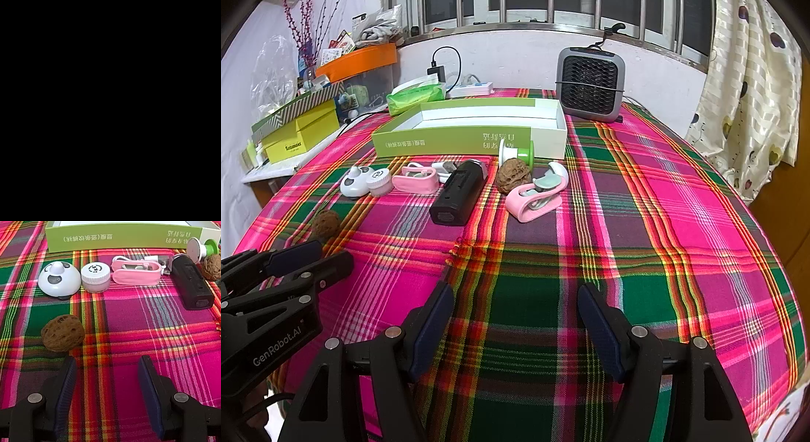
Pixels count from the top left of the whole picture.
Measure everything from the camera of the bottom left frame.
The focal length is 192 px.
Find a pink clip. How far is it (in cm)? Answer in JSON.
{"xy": [137, 272], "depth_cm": 17.5}
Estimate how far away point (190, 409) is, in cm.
6.7
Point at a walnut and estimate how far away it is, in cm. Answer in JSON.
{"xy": [213, 268], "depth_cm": 17.8}
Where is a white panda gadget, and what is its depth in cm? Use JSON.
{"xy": [59, 279], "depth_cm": 16.7}
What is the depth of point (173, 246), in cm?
23.5
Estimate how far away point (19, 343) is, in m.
0.14
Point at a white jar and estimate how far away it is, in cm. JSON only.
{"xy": [95, 277], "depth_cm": 16.5}
